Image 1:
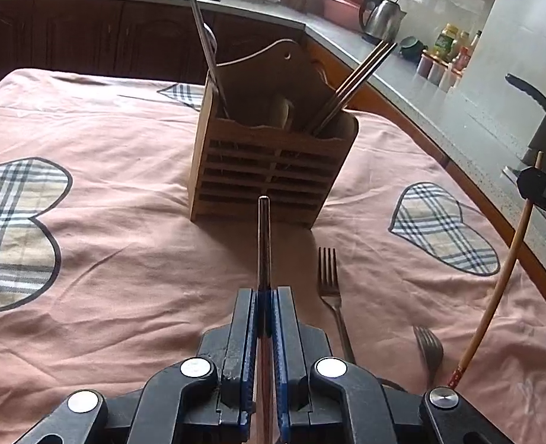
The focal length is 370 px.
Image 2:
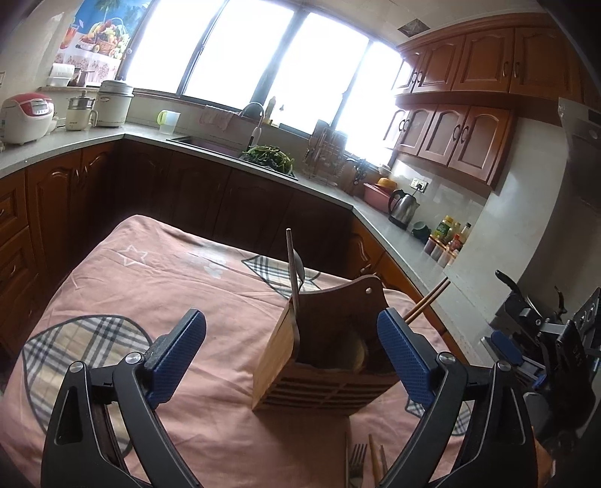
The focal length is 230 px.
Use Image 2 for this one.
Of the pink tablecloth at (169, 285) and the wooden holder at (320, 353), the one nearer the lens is the wooden holder.
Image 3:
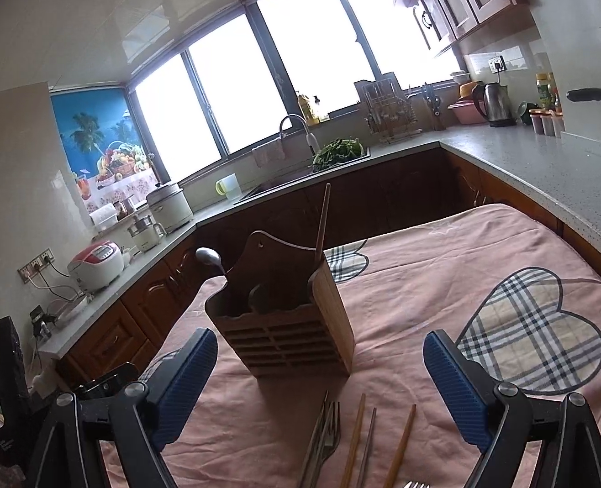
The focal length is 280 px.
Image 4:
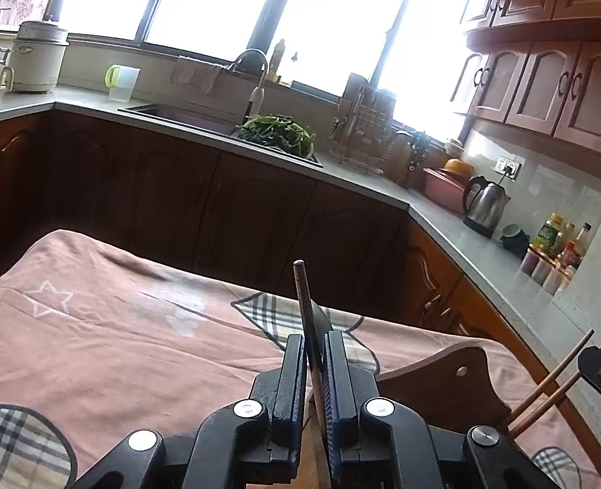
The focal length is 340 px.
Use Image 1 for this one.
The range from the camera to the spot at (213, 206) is 367 millimetres.
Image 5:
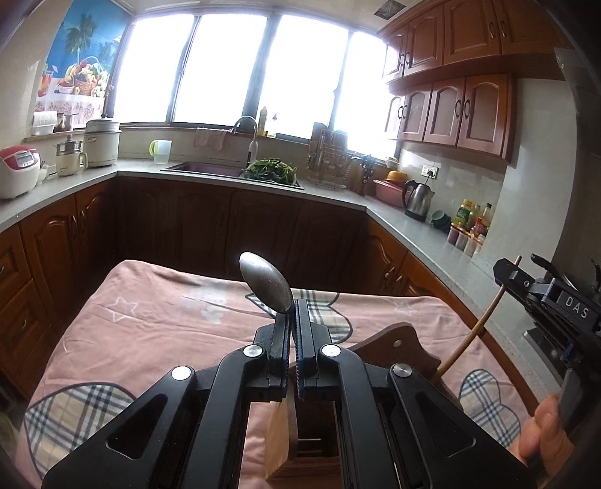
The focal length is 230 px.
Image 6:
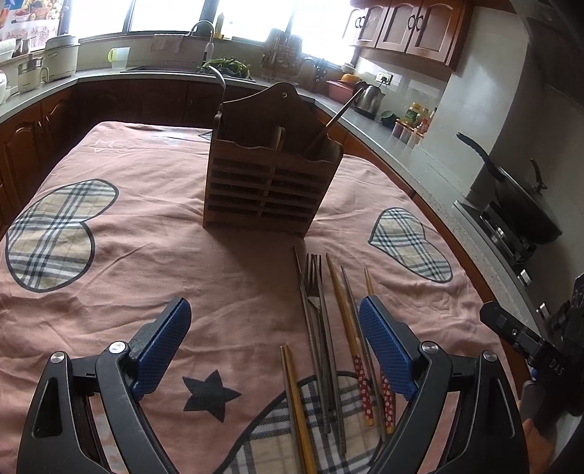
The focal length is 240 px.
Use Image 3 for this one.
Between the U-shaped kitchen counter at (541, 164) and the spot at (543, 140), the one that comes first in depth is the U-shaped kitchen counter at (541, 164).
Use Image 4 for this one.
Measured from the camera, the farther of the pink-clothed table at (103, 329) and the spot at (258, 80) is the spot at (258, 80).
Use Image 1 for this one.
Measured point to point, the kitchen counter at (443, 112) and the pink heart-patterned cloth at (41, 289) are 938 millimetres apart.
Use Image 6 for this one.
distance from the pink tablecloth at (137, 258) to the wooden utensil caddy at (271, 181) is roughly 171 millimetres
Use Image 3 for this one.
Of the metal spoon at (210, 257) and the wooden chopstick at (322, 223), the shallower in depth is the wooden chopstick.
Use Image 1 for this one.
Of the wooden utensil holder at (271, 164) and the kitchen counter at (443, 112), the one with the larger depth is the kitchen counter.
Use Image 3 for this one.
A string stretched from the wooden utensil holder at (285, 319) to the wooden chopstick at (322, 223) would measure 110 millimetres.
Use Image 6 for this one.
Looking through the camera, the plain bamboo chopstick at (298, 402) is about 166 millimetres away.
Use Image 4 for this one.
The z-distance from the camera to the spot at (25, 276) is 301 millimetres.
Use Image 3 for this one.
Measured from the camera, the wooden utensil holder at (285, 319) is 293 millimetres away.
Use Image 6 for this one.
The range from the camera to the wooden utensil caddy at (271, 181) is 264 millimetres.
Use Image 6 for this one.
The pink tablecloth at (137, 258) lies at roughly 213 millimetres from the camera.
